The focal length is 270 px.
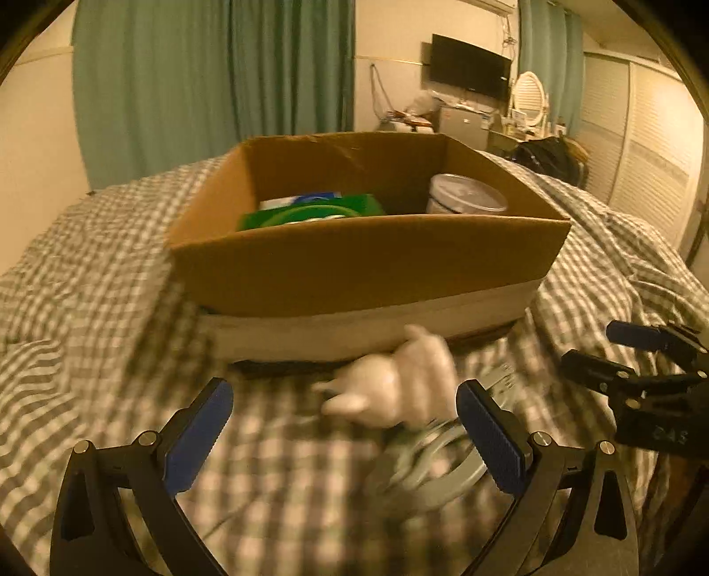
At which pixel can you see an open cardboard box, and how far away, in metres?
(368, 262), 0.112 metres

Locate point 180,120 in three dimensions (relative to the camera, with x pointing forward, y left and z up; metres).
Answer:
(0.914, 0.791, 0.879)

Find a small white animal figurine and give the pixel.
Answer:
[390, 386]

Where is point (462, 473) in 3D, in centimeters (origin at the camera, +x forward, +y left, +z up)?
(10.9, -5.9, -8.6)

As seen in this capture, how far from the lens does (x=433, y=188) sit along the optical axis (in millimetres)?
178

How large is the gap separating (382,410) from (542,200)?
167mm

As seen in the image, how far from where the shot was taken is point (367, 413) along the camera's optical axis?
0.12 metres

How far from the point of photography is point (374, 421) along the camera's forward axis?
0.408 feet

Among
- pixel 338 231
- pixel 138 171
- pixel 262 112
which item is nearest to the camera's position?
pixel 338 231

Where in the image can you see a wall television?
(469, 67)

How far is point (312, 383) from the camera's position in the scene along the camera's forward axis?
0.17 metres

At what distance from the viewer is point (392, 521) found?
0.09 meters

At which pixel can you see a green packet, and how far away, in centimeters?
(310, 211), 16.4 centimeters

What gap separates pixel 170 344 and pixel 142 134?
1.06 m

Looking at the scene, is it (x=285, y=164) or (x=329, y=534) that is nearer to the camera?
(x=329, y=534)

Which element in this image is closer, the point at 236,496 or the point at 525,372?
the point at 236,496

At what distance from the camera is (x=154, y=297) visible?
0.20 metres

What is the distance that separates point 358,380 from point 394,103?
2231 mm

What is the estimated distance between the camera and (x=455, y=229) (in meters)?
0.11

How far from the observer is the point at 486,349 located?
18.7 centimetres

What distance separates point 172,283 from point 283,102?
213.9cm

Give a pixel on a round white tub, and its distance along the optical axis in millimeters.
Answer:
(465, 195), 177 millimeters
